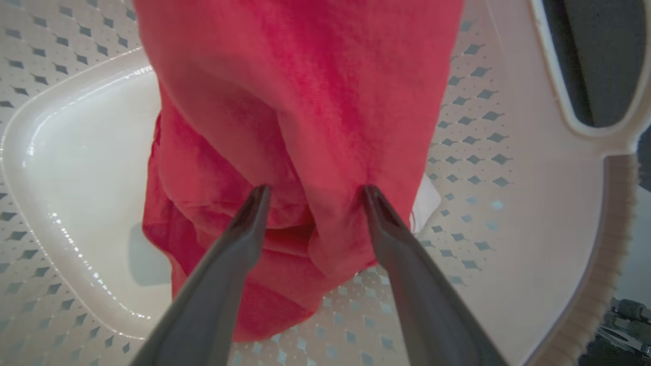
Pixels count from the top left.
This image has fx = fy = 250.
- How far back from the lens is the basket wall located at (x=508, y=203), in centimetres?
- 13.2 centimetres
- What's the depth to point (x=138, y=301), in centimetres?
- 17.6 centimetres
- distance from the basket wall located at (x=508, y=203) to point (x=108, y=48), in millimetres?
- 247 millimetres
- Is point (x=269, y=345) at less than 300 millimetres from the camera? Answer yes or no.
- yes
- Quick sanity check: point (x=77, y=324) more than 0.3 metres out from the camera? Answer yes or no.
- no
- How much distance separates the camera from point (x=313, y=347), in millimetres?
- 138 millimetres
